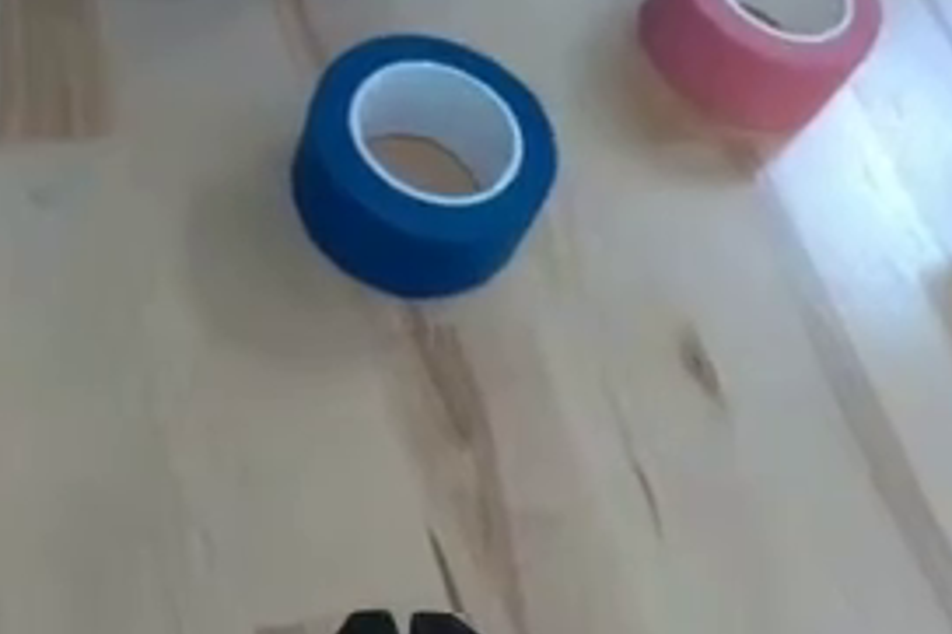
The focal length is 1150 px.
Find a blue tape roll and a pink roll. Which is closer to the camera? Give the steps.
Blue tape roll: pixel (421, 243), depth ≈ 26.0 cm
Pink roll: pixel (764, 12), depth ≈ 33.2 cm
Comparison: 26.0 < 33.2
Answer: blue tape roll
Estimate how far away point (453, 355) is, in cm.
27.3
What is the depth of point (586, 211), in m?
0.300
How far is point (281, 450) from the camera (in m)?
0.253
